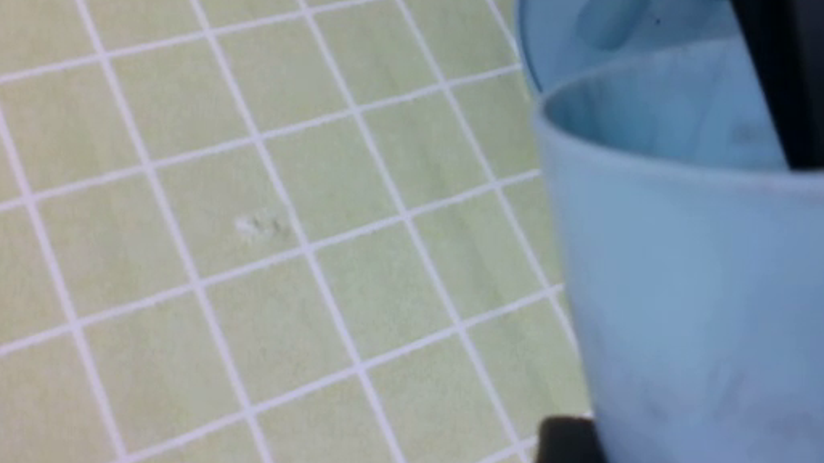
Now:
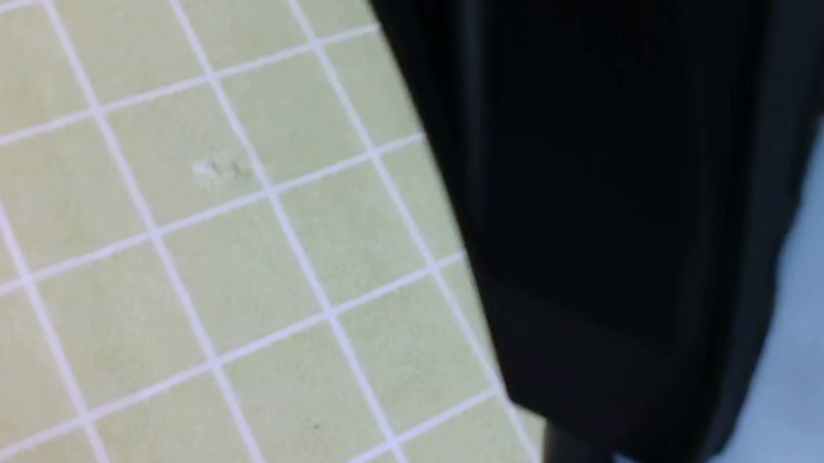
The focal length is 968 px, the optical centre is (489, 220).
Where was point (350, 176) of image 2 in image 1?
[383, 236]
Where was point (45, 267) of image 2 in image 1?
[92, 314]
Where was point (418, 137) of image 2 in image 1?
[447, 202]
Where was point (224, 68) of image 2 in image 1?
[268, 130]
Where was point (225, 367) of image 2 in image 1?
[259, 416]
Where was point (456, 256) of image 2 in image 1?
[482, 317]
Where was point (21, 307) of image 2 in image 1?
[68, 352]
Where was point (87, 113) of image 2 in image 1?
[138, 168]
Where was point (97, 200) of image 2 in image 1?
[144, 251]
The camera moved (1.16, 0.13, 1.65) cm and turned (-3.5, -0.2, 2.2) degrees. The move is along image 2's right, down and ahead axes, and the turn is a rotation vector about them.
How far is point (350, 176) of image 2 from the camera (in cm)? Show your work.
Same point in image 1: (383, 236)
Lens distortion: small
With the camera's turn undone = (383, 236) rotated by (3.5, 0.2, -2.2) degrees = (386, 181)
Disparity in x = 386 - 350 = 36 px
Pixels from centre = 386 - 489 = -103 px
Depth = (focal length * move right - pixels from centre * move ahead) / disparity = (968 * 1.16 - (-103) * 1.65) / 36 = (1122.88 - (-169.95)) / 36 = 1292.83 / 36 = 35.9 cm
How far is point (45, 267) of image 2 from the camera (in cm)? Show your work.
Same point in image 1: (92, 314)
Lens distortion: small
With the camera's turn undone = (92, 314) rotated by (3.5, 0.2, -2.2) degrees = (100, 270)
Disparity in x = 100 - 45 = 55 px
Pixels from centre = 100 - 489 = -389 px
Depth = (focal length * move right - pixels from centre * move ahead) / disparity = (968 * 1.16 - (-389) * 1.65) / 55 = (1122.88 - (-641.85)) / 55 = 1764.73 / 55 = 32.1 cm
